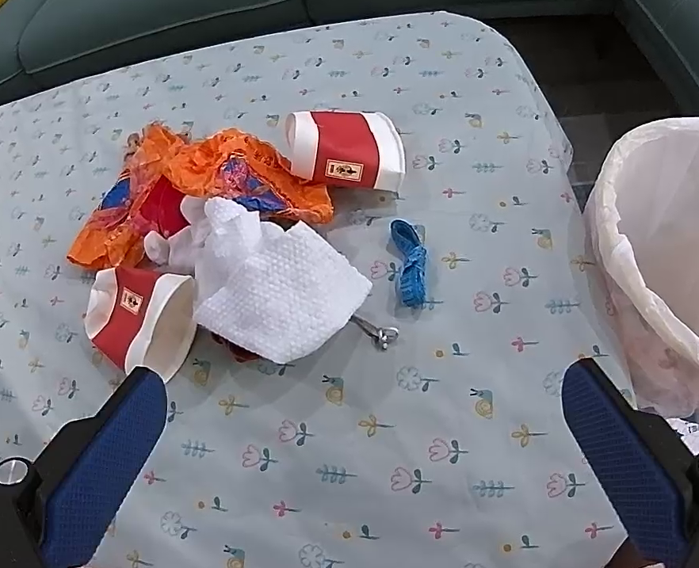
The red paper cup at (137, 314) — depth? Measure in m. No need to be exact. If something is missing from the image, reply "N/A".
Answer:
Roughly 0.33 m.
